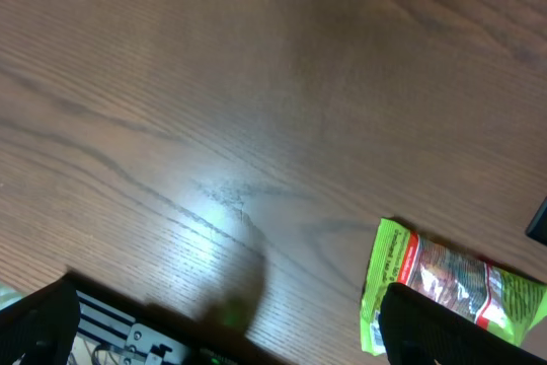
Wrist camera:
The off-center distance of the green packet from the gripper centerline is 245 mm right.
The green packet is at a depth of 290 mm.
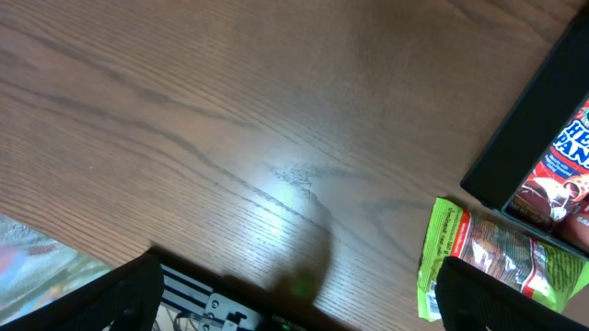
The off-center distance of the green packet from the gripper centerline is 230 mm right.
The green packet is at a depth of 292 mm.
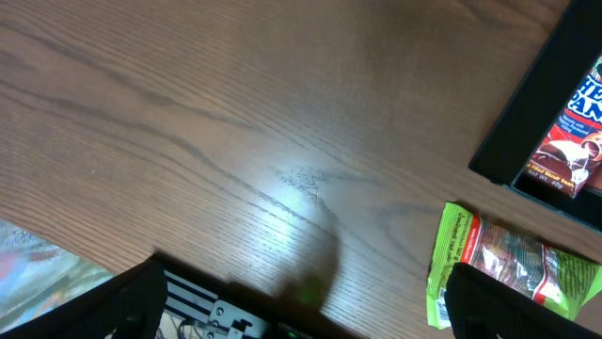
The off-center distance of the green packet from the gripper centerline is 245 mm right.
The green packet is at a depth of 290 mm.
